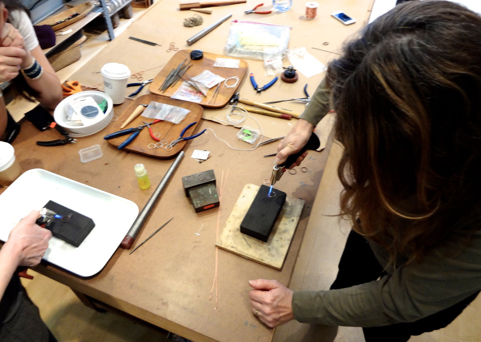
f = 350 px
Of pixel 235,278 and the butane torch seen at 293,159, which is a longer way from the camera? The butane torch seen at 293,159.
Give the depth of the sealed plastic bag seen at 256,39 relative to the camera. 140.8 centimeters.
Using depth, how far is the sealed plastic bag seen at 256,39 from the wooden tray seen at 197,70? 30.9 centimeters.
How far away from the viewer does pixel 269,58 sit? 135.0 centimeters.
Report the depth value at the wooden handled tool seen at 269,107. 115.4 centimeters.
distance from camera to the wooden tray seen at 197,70? 127.0 centimeters.
How far back from the lens is the metal rod with red tip seen at 150,205? 90.8 centimeters.
How far is the round white container seen at 83,129 to the butane torch seen at 293,159? 63.7 centimeters.
